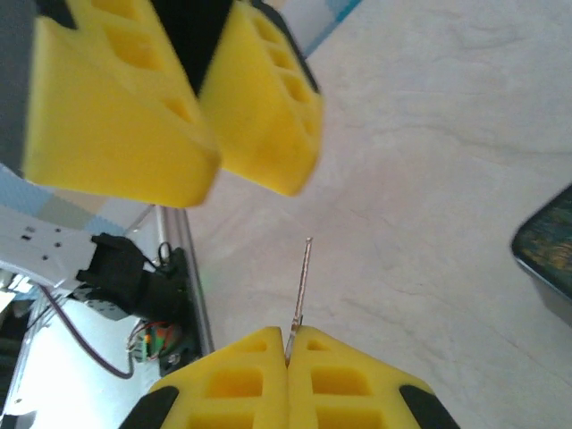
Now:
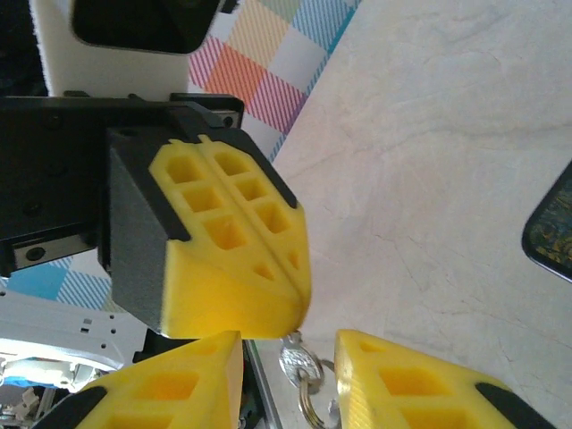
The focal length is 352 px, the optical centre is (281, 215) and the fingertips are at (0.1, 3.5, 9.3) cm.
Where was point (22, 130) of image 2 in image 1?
out of view
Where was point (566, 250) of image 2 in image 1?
[548, 256]
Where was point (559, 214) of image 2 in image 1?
[551, 225]
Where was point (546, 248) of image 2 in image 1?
[532, 251]
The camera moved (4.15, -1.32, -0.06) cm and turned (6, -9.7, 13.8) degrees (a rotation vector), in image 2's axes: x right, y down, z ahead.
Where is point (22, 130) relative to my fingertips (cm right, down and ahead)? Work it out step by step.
Match in image 1: out of view, so can't triangulate
Depth ≈ 9.5 cm
Right of the camera = (x − centre x) × depth ÷ focal length = (22 − 281) × 9.5 ÷ 352 = -7.0 cm
Down from the camera = (y − centre y) × depth ÷ focal length = (130 − 215) × 9.5 ÷ 352 = -2.3 cm
From the fingertips = (right, down, depth) − fingertips = (-7.0, -2.3, 9.5) − (0.1, 3.5, 9.3) = (-7.1, -5.8, 0.2) cm
Between the fingers? no
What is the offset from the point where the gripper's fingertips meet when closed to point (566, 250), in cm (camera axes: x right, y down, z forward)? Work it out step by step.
Match in image 1: (548, 256)
Lens distortion: small
Corrected for the turn = (548, 256) rotated by (-6, 9.7, -13.8) degrees = (667, 219)
Disparity in x = 667 − 566 = 101 px
Pixels from centre = 667 − 281 = 386 px
Depth = (focal length × move right − pixels from centre × move ahead) ÷ disparity = (352 × 4.15 − 386 × (-0.06)) ÷ 101 = (1460.8 − (-23.16)) ÷ 101 = 1483.96 ÷ 101 = 14.7 cm
Right of the camera = (x − centre x) × depth ÷ focal length = (566 − 281) × 14.7 ÷ 352 = 11.9 cm
Down from the camera = (y − centre y) × depth ÷ focal length = (250 − 215) × 14.7 ÷ 352 = 1.5 cm
From the fingertips = (right, down, depth) − fingertips = (11.9, 1.5, 14.7) − (0.1, 3.5, 9.3) = (11.8, -2.0, 5.4) cm
Between the fingers? no
